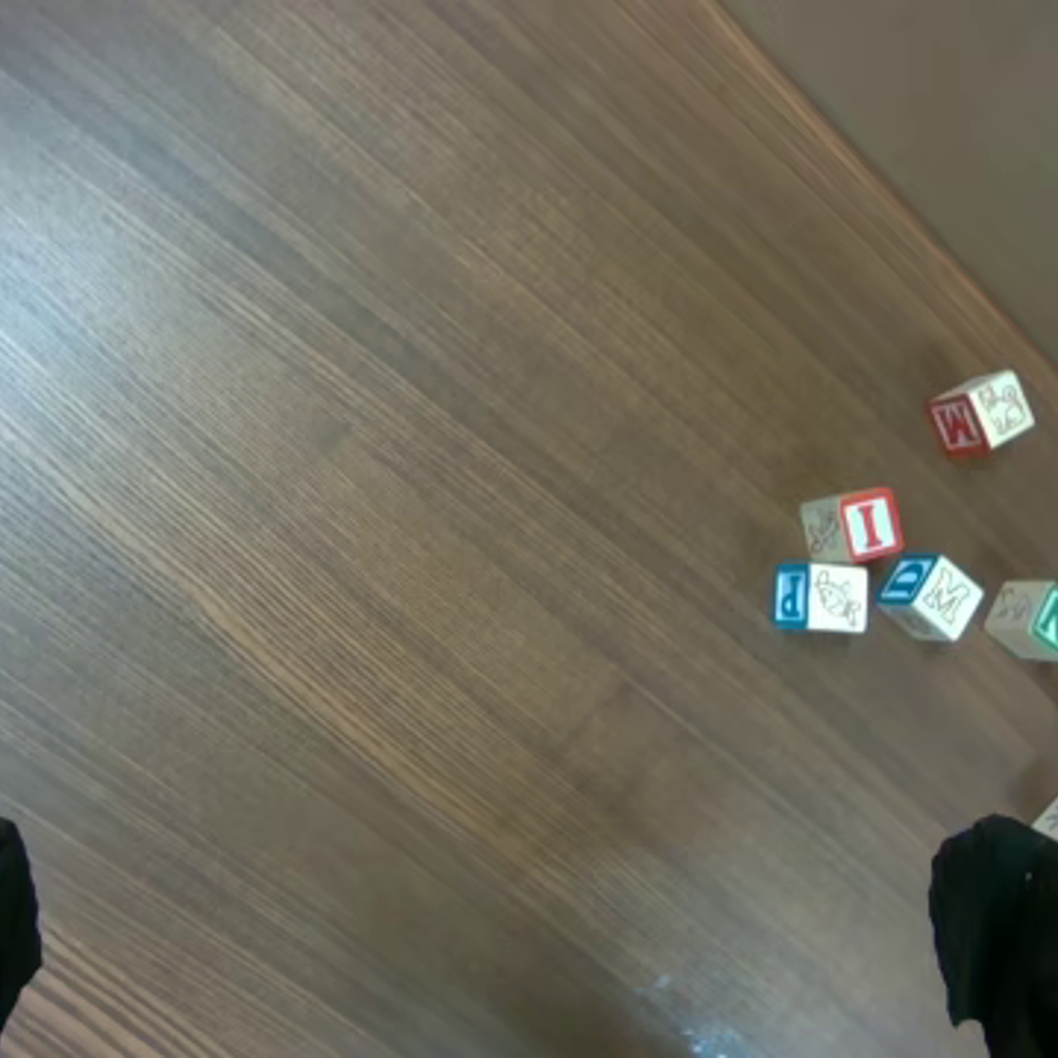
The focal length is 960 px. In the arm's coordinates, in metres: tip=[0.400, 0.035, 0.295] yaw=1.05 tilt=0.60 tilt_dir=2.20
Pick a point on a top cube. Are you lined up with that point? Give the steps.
Top cube: pixel (980, 412)
Where the gripper would land if it went straight down: (297, 673)
Offset right in the picture ≈ 0.316 m
Offset up in the picture ≈ 0.126 m
Picture right, in the arm's axes = (cos(yaw), sin(yaw)) = (cos(1.05), sin(1.05)) = (0.498, 0.867)
Picture up, in the arm's axes = (-sin(yaw), cos(yaw)) = (-0.867, 0.498)
Move = offset right × picture right + offset up × picture up = 0.316 × (0.498, 0.867) + 0.126 × (-0.867, 0.498) = (0.048, 0.337) m
Goal = tip + move = (0.400, 0.035) + (0.048, 0.337) = (0.448, 0.372) m
Length of the move = √(0.048² + 0.337²) = 0.340 m
Lined up (within 0.02 m)? 0.340 ≥ 0.02, so no
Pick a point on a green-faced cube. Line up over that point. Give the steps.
Green-faced cube: pixel (1038, 618)
Where the gripper would land if it went straight down: (297, 673)
Offset right in the picture ≈ 0.349 m
Offset up in the picture ≈ 0.027 m
Picture right, in the arm's axes = (cos(yaw), sin(yaw)) = (cos(1.05), sin(1.05)) = (0.498, 0.867)
Picture up, in the arm's axes = (-sin(yaw), cos(yaw)) = (-0.867, 0.498)
Move = offset right × picture right + offset up × picture up = 0.349 × (0.498, 0.867) + 0.027 × (-0.867, 0.498) = (0.150, 0.316) m
Goal = tip + move = (0.400, 0.035) + (0.150, 0.316) = (0.550, 0.351) m
Length of the move = √(0.150² + 0.316²) = 0.350 m
Lined up to begin with (within 0.02 m)? 0.350 ≥ 0.02, so no
